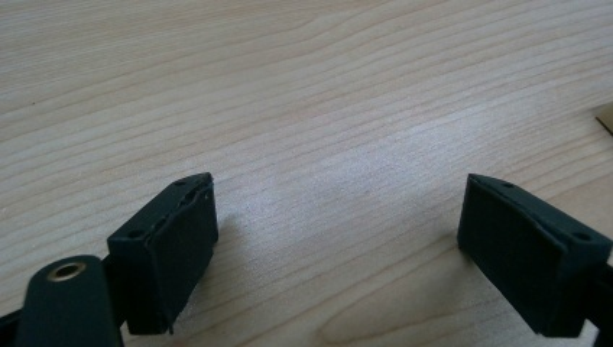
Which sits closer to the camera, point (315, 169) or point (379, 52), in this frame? point (315, 169)
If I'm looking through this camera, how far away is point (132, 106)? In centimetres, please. 13.2
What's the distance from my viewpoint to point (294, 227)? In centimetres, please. 10.7
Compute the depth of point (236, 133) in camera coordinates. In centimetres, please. 12.5
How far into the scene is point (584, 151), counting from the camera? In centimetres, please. 11.8
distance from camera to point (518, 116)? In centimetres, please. 12.7
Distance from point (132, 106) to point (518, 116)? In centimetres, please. 16.0
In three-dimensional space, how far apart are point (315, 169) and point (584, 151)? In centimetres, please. 10.3
